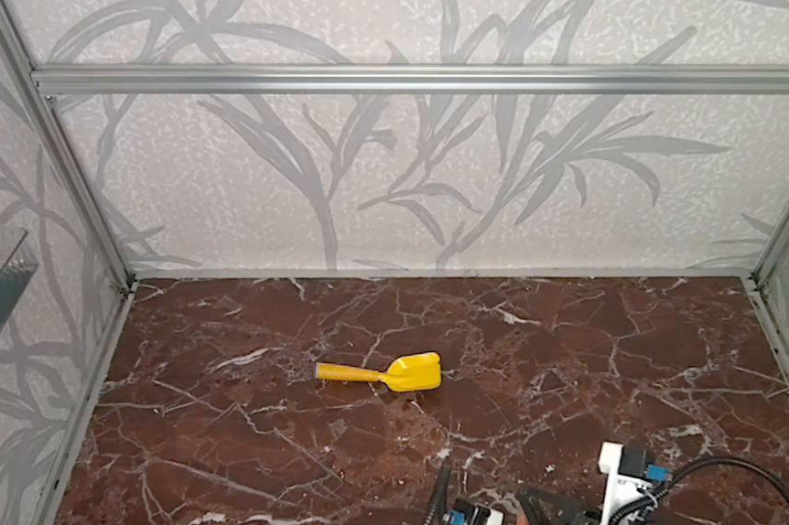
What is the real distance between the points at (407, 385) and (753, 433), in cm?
53.9
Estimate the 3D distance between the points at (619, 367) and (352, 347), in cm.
44.2
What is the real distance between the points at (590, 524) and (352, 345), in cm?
58.6
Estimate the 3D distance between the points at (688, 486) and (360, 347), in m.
0.553
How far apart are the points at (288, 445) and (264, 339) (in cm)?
21.9
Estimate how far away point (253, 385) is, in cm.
108.8
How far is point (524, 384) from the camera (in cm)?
108.6
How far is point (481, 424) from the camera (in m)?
1.042
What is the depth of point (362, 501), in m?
0.958
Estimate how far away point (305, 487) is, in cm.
97.1
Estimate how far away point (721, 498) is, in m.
0.962
